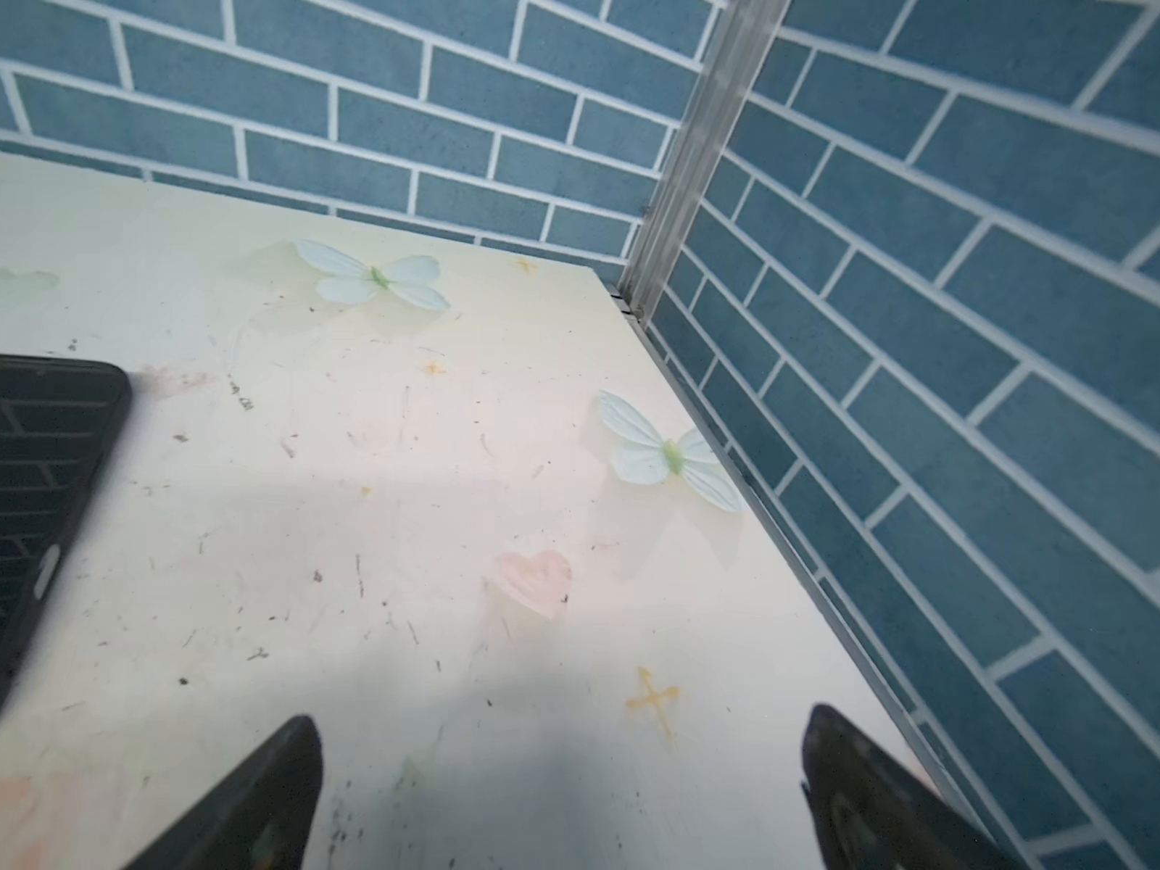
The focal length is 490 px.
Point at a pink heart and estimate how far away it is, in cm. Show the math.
Location: (534, 584)
Edges: (498, 558), (569, 594)
Size in the image = √((569 - 498)² + (594 - 558)²) = 80 px
Real size ≈ 3.6 cm
Distance = focal length · real size / size in the image = 490 · 3.6 / 80 = 22.1 cm
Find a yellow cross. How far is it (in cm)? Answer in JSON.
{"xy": [654, 700], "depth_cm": 20.0}
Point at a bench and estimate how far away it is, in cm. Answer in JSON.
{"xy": [373, 490], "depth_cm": 23.0}
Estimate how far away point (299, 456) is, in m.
0.230
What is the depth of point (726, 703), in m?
0.210
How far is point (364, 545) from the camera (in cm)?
20.8
